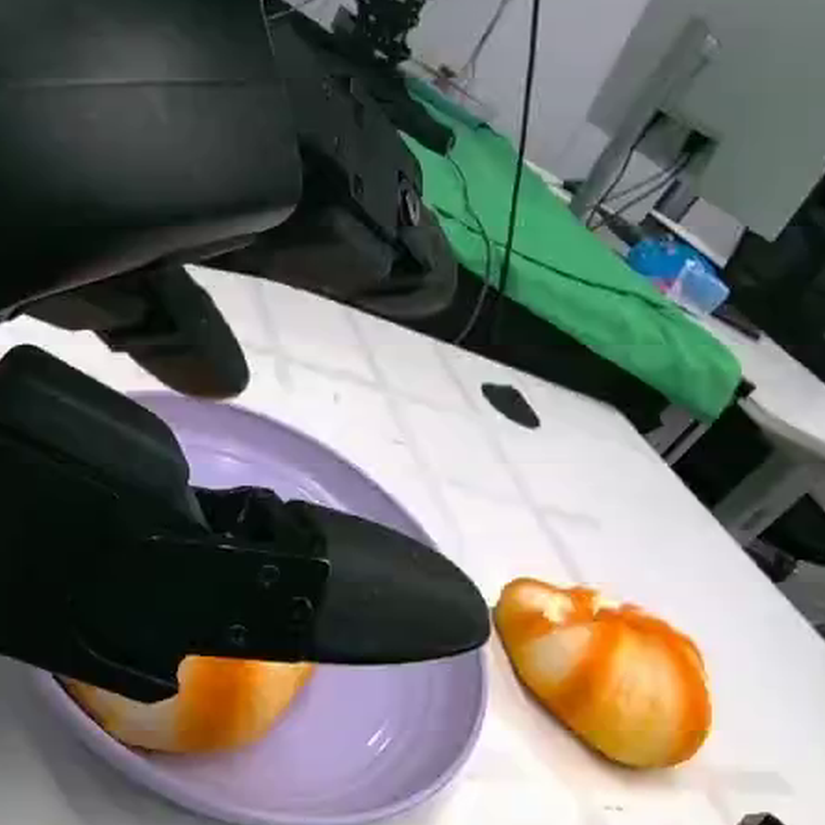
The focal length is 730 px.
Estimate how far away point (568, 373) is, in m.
0.711
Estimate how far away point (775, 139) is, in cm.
97.3
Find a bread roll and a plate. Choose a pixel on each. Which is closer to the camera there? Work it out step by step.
Bread roll: pixel (227, 701), depth ≈ 21.4 cm
Plate: pixel (371, 738), depth ≈ 26.7 cm
Depths: 21.4 < 26.7
Answer: bread roll
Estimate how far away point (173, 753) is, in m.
0.219
